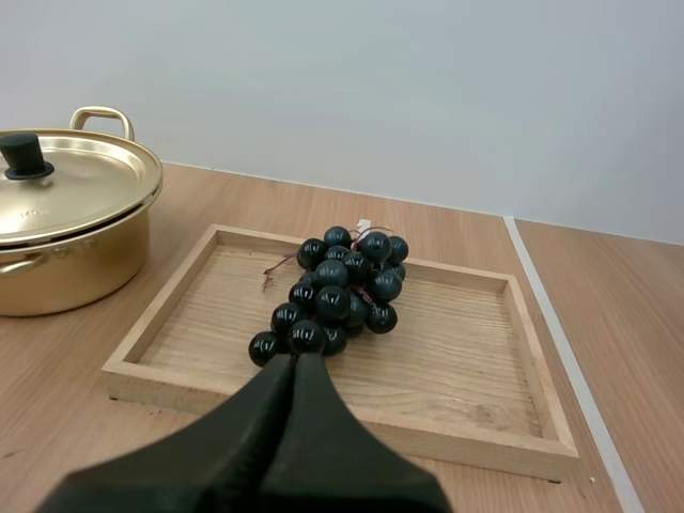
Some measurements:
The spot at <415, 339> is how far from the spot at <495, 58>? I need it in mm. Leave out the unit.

281

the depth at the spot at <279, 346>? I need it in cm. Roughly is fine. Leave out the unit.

23

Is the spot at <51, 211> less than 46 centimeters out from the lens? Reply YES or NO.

YES

